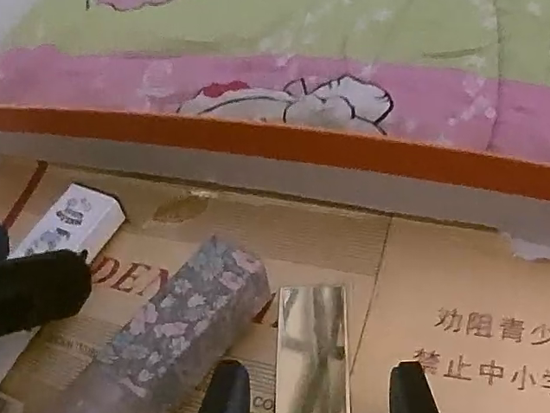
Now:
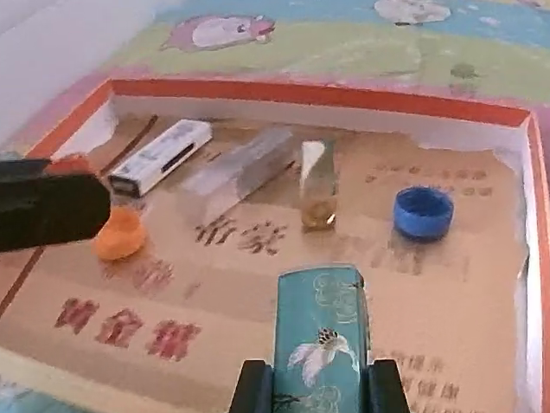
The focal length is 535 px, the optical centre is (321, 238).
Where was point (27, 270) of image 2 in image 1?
out of view
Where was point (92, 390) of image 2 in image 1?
out of view
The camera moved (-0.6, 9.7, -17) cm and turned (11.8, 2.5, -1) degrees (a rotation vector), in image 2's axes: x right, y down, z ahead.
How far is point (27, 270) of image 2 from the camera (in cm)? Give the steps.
Same point in image 1: out of view, so can't triangulate
Estimated depth ≈ 26.2 cm
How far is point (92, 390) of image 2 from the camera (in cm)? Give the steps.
Same point in image 1: out of view, so can't triangulate
Estimated depth ≈ 18.0 cm
